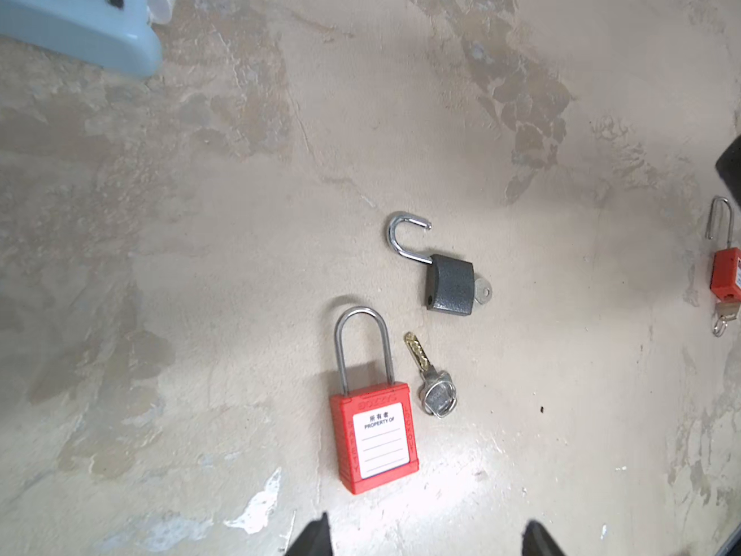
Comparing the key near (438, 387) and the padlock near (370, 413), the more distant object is the key.
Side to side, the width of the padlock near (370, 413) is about 41 millimeters.
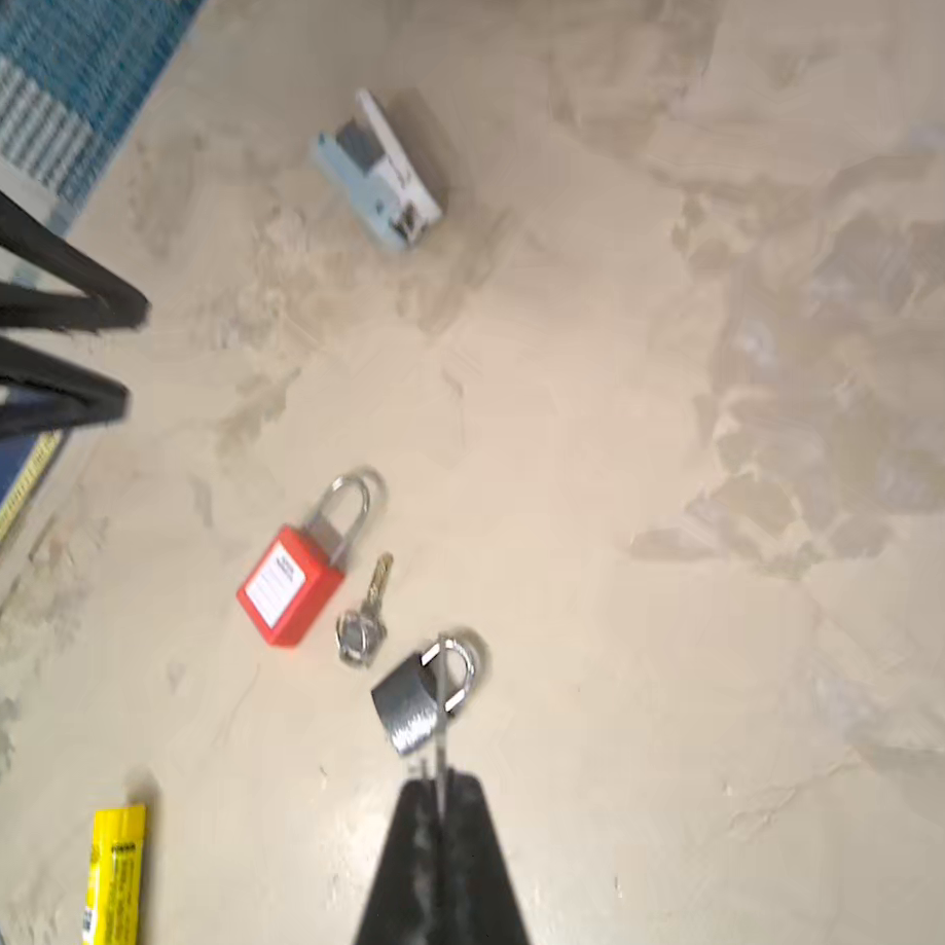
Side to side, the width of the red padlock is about 40 millimeters.
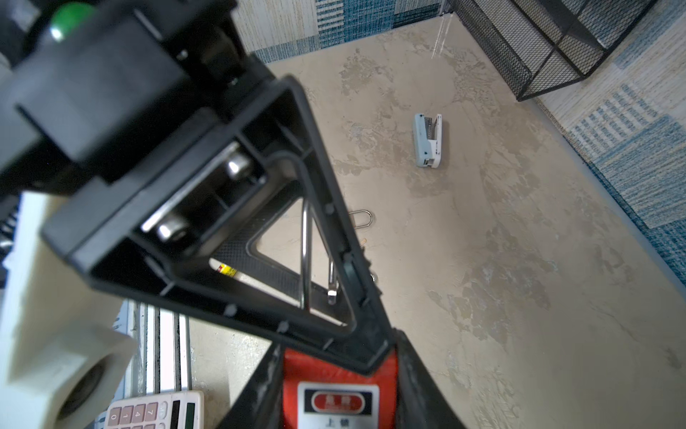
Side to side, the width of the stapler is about 48 millimeters.
